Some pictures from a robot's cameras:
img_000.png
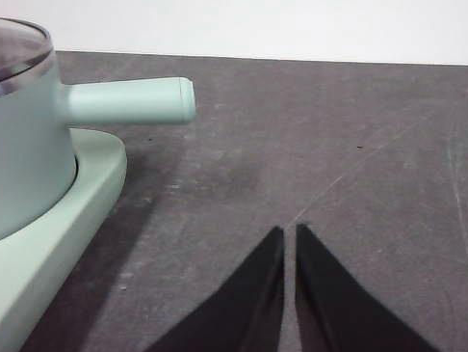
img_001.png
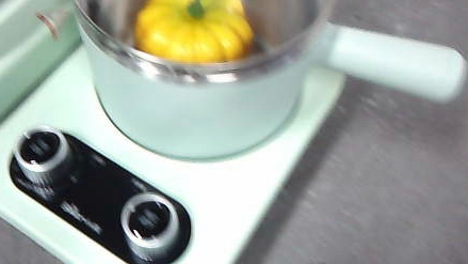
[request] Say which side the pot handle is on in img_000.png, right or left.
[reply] Left
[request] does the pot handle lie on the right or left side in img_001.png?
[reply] Right
